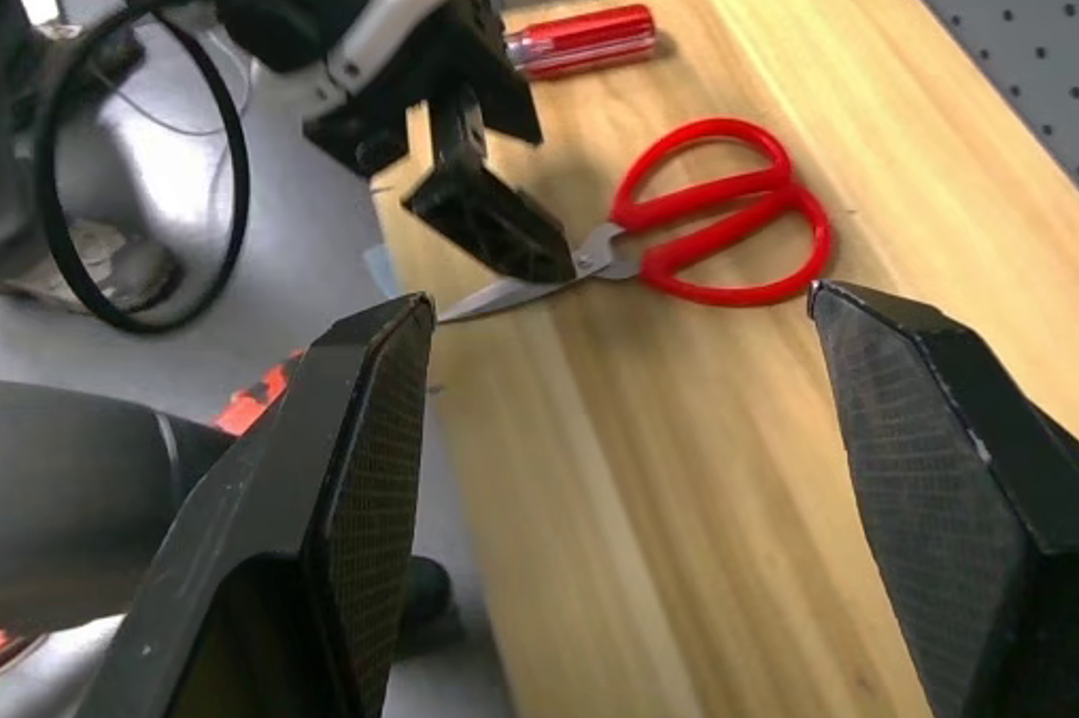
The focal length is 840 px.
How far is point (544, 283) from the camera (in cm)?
31.5
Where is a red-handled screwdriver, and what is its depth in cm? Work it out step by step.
Location: (580, 43)
Endpoints: (577, 16), (589, 70)
Apparent span = √((589 − 577)² + (70 − 16)²) = 55 px
Actual span ≈ 2.5 cm
Depth = focal length × actual span ÷ apparent span = 840 × 2.5 ÷ 55 = 38.2 cm
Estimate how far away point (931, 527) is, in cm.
7.4
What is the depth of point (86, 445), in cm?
35.7
